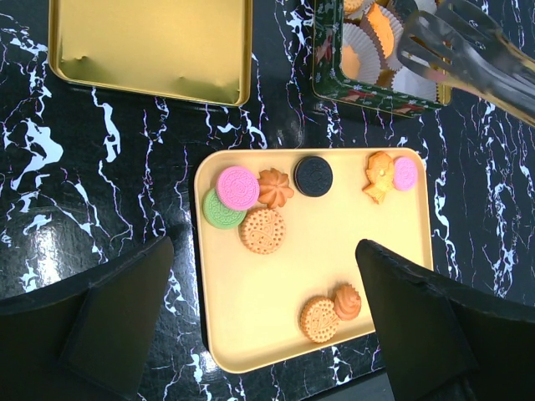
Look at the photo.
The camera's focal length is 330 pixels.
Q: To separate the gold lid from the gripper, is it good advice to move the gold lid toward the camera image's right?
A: no
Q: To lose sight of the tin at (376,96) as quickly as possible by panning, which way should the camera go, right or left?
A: left
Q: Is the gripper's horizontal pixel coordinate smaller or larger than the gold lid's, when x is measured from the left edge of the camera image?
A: larger
